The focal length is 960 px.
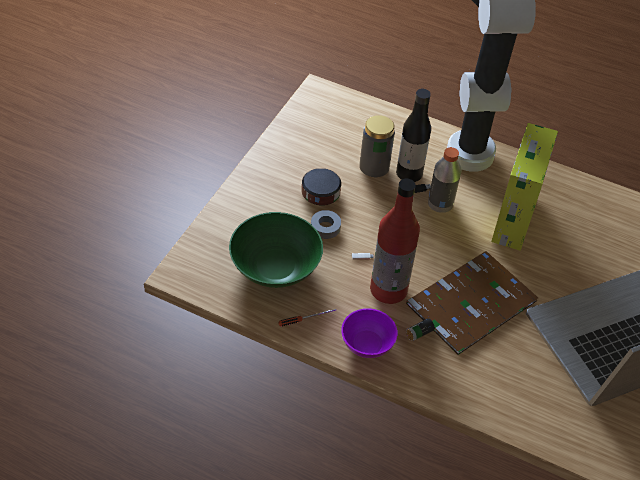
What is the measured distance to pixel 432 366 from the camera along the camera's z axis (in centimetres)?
180.3

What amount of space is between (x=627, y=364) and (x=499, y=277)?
1.229ft

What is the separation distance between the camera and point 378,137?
202.2 centimetres

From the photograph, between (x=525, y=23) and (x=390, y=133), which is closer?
(x=525, y=23)

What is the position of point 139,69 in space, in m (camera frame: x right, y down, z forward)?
(-0.636, -0.601, 3.375)

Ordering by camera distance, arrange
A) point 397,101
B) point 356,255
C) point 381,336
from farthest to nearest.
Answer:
point 397,101 > point 356,255 > point 381,336

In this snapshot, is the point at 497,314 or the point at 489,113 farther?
the point at 489,113

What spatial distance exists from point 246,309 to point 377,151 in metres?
0.46

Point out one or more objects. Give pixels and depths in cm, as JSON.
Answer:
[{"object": "battery", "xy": [420, 329], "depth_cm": 182.7}, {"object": "box", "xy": [524, 186], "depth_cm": 186.7}]

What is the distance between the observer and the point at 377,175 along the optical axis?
2106 mm

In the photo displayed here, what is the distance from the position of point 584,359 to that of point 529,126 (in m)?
0.48

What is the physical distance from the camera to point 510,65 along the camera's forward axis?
3.50m

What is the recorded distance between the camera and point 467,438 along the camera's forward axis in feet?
8.18

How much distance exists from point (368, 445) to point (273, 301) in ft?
2.44

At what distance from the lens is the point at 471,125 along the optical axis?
207.3cm

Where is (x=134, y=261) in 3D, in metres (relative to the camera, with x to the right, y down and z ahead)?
(-0.545, 0.063, 2.815)

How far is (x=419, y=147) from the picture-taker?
2.03 metres

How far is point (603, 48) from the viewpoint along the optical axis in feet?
11.78
